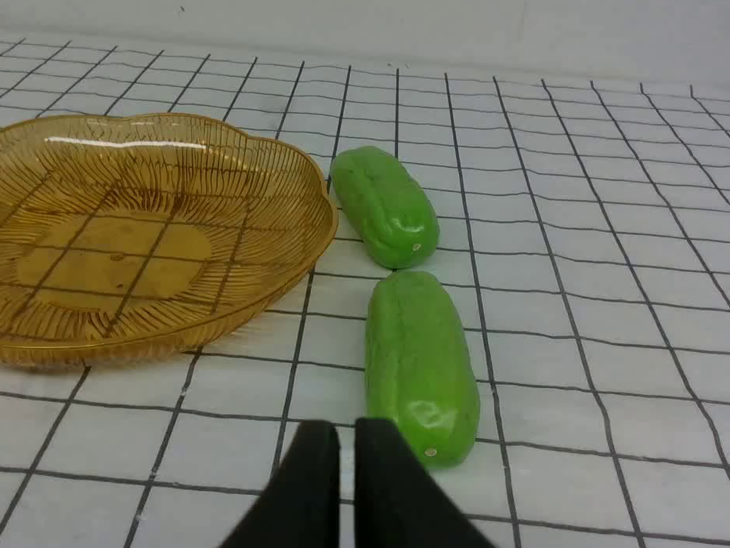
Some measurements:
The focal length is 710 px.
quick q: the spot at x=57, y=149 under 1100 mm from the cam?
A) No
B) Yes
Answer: B)
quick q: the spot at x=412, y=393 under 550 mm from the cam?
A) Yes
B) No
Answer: A)
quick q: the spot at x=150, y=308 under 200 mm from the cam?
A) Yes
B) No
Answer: B)
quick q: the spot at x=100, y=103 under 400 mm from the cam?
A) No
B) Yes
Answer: A)
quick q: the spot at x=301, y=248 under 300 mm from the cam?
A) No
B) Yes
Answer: A)
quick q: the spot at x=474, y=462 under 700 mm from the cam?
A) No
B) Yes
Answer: B)
